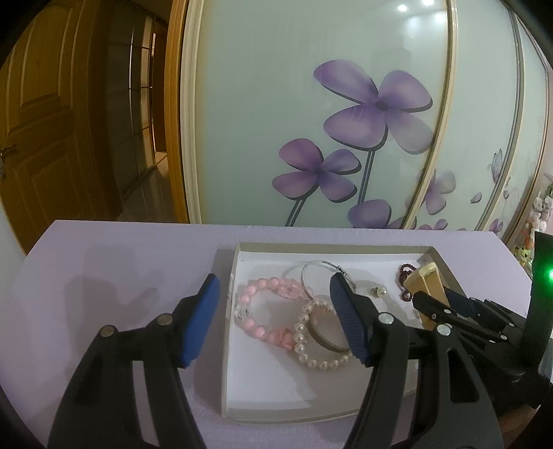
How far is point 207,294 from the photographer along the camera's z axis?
100mm

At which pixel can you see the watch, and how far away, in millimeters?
[425, 279], 172 millimeters

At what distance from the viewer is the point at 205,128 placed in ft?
1.691

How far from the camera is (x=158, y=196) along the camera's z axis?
1.857 metres

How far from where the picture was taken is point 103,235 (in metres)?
0.256

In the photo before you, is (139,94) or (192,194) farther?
(139,94)

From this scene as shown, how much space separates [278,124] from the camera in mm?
531

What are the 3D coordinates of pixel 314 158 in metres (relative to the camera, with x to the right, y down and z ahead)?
(0.114, -0.199, 0.597)

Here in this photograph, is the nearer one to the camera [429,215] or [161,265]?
[161,265]

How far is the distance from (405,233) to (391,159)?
383mm

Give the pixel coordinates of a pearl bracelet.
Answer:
(310,355)

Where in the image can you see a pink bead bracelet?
(256,304)

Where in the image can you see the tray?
(238, 411)

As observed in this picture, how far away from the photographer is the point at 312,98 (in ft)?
1.608

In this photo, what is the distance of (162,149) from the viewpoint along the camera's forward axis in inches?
103.39

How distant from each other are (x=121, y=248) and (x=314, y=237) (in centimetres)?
28.5

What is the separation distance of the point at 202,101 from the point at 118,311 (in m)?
0.516

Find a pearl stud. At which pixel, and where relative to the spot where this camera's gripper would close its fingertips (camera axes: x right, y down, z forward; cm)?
[380, 292], offset (12.5, 4.4, 9.2)

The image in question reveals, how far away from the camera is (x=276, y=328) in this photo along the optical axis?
0.180 metres

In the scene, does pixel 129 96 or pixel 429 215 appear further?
pixel 129 96

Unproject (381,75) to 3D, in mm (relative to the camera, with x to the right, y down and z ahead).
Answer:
(304, -433, 441)

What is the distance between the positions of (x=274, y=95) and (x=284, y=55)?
4.62 inches
